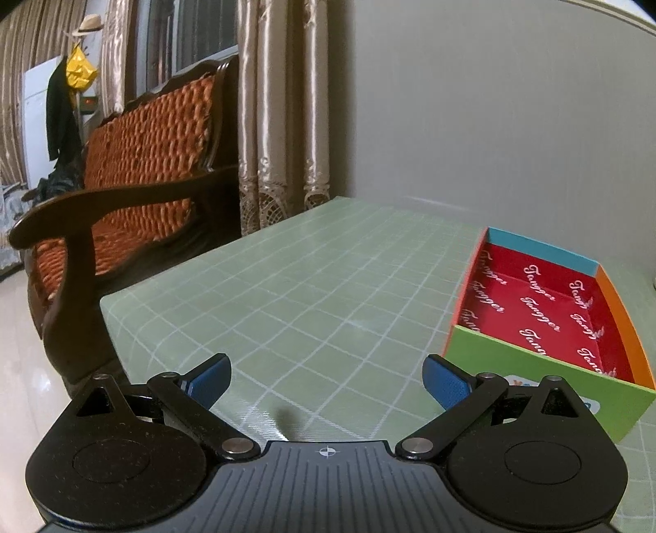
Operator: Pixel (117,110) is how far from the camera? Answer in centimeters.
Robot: 127.2
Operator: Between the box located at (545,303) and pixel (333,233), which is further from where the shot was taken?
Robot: pixel (333,233)
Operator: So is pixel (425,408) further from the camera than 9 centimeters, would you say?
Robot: yes
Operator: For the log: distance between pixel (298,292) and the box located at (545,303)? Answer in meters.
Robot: 0.296
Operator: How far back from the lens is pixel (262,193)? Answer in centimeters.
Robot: 67.6
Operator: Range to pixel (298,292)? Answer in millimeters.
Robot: 322
